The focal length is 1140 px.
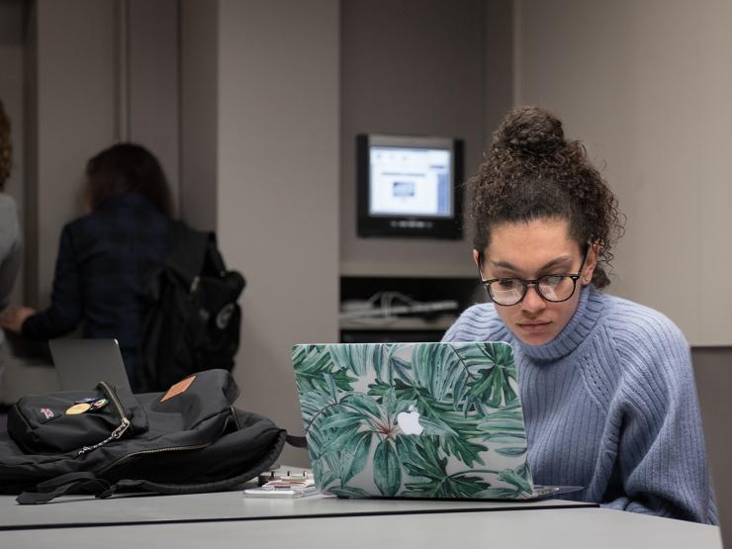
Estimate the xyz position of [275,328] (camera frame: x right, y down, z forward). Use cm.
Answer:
(-33, 20, 421)

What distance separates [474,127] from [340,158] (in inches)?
24.1

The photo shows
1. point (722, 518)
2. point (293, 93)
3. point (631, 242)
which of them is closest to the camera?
point (722, 518)

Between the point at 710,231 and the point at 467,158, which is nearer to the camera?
the point at 710,231

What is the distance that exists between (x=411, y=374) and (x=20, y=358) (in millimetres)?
2942

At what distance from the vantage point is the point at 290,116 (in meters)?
4.23

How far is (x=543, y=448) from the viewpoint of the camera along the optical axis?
1.92 metres

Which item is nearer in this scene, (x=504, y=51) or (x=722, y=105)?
(x=722, y=105)

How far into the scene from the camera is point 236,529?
4.55 ft

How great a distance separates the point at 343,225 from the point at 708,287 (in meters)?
1.81

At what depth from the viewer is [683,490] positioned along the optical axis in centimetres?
172

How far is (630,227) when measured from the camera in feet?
11.3

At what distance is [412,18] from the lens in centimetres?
469

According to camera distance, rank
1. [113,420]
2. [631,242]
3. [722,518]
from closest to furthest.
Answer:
[113,420]
[722,518]
[631,242]

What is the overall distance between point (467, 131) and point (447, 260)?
1.83ft

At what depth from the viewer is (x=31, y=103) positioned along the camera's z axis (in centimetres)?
450

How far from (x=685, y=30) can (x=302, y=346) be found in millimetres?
2025

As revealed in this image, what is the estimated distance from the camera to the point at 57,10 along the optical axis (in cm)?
432

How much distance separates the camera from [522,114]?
200 centimetres

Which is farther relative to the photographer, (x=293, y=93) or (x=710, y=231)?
(x=293, y=93)

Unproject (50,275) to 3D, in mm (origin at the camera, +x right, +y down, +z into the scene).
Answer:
(-1194, 4, 4316)

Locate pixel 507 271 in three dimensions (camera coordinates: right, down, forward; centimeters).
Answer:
(23, 0, 185)

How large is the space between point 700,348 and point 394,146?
2.03 m
